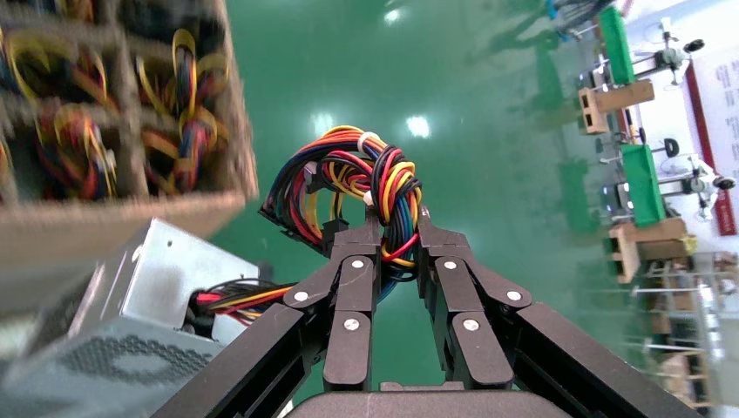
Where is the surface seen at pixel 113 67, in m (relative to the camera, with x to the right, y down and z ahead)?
(-0.251, -0.142, 0.367)

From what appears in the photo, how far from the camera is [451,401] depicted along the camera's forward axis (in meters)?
0.06

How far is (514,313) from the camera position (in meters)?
0.10

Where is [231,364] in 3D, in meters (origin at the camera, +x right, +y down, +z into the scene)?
(-0.029, 0.031, 0.078)

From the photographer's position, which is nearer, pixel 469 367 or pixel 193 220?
pixel 469 367

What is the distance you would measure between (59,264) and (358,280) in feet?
1.32

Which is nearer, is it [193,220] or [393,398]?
[393,398]

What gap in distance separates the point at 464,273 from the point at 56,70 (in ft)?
1.39

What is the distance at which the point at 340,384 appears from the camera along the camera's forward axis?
72mm

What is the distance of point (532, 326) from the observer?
89mm

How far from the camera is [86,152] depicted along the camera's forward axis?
0.33m

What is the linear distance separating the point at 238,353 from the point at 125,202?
0.34 meters

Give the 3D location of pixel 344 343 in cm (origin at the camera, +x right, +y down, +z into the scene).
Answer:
(-0.6, 2.8, 8.2)

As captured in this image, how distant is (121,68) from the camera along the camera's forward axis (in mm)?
367

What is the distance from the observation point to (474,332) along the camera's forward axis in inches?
3.33

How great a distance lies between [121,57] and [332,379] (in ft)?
1.38

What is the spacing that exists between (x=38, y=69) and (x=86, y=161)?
0.319 feet

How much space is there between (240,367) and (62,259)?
15.46 inches

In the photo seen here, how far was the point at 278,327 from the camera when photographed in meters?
0.09

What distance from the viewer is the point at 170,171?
39.8cm
